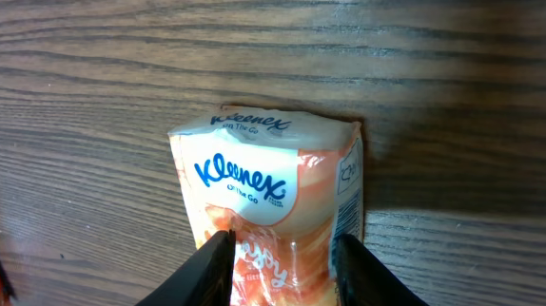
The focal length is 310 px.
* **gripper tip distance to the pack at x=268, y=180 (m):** 0.027
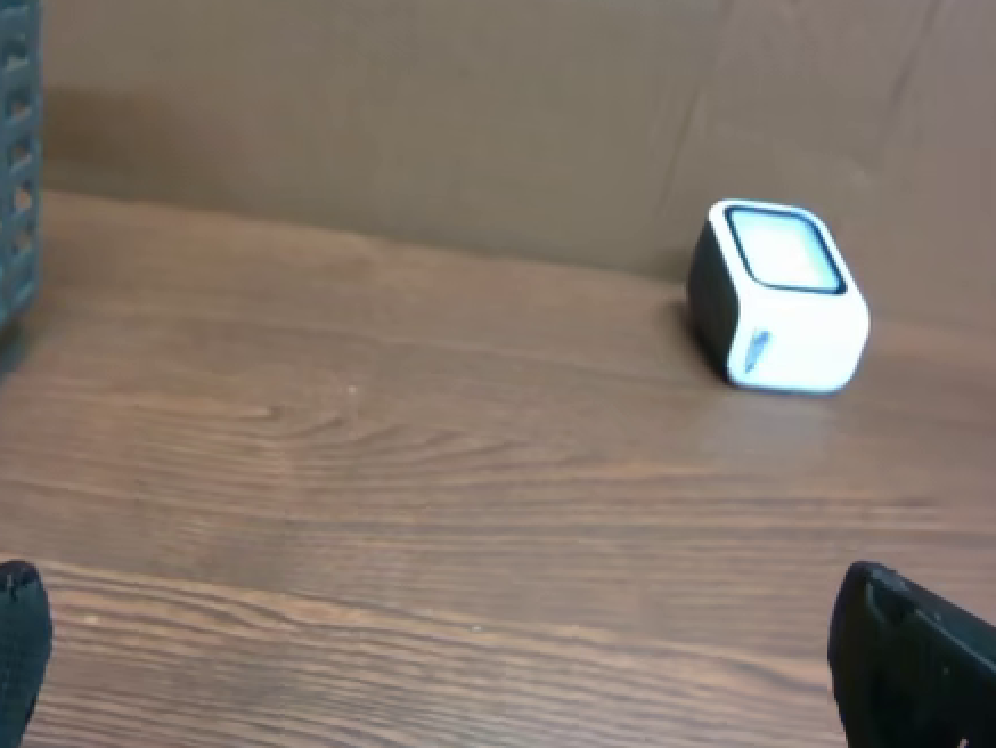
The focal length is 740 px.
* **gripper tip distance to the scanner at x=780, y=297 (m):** 0.437
